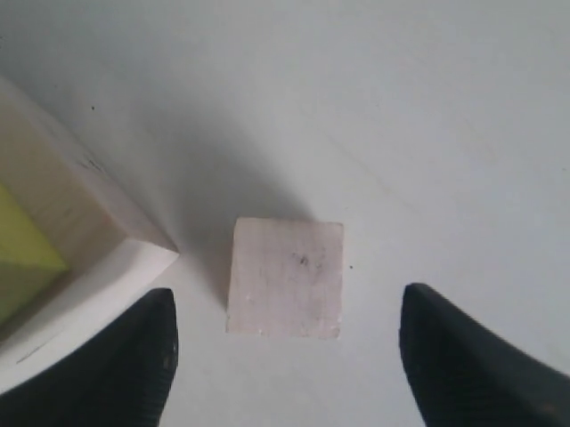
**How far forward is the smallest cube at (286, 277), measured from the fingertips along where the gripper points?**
28 mm

